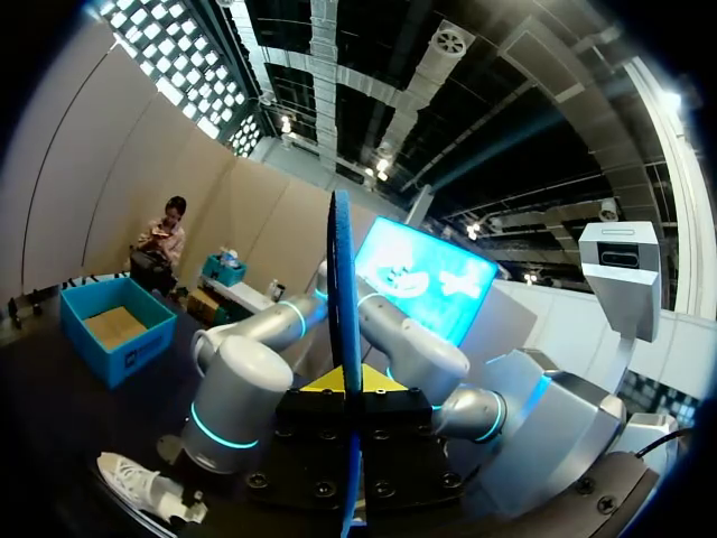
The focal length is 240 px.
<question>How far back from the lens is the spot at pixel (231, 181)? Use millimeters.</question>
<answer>2342 millimeters.</answer>
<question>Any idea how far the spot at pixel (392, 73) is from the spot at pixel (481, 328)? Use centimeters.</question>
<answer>446.3 centimeters.</answer>
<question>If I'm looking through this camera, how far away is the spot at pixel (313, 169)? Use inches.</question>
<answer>294.7 inches.</answer>
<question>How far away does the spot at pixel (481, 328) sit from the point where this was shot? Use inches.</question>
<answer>84.2 inches.</answer>
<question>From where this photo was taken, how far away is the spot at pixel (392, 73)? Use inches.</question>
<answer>125.7 inches.</answer>
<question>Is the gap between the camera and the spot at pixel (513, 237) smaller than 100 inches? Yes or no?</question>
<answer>No.</answer>
